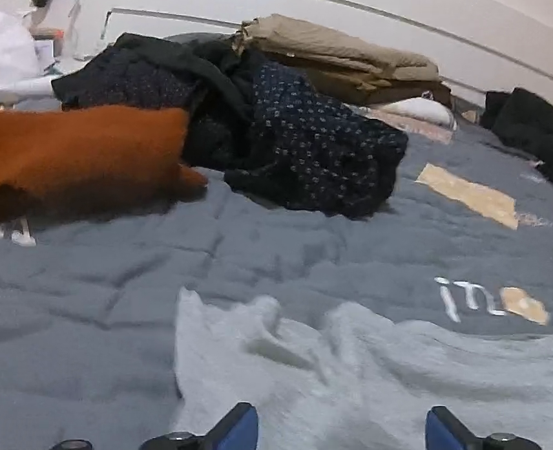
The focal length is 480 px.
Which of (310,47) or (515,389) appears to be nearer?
(515,389)

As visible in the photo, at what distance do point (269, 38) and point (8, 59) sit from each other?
27.38 inches

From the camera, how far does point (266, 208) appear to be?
521 millimetres

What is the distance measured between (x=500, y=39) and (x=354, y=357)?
5.498 feet

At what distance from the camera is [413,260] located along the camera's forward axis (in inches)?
19.01

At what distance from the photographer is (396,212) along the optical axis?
61.6 cm

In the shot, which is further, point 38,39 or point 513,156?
point 38,39

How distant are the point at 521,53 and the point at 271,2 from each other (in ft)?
3.044

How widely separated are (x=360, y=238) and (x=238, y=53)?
0.325m

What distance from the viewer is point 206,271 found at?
1.244 ft

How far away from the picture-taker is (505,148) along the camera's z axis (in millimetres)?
1355

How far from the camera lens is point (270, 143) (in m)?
0.522

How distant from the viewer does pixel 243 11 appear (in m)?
1.529

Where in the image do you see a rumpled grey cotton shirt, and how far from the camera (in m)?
(458, 388), 0.273 m

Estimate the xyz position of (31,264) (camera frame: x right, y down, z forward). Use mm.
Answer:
(-188, 23, 336)

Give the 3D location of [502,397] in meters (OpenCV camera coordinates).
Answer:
(0.148, 0.111, 0.279)

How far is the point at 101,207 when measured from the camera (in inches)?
16.77

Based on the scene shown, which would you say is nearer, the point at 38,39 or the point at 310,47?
the point at 310,47
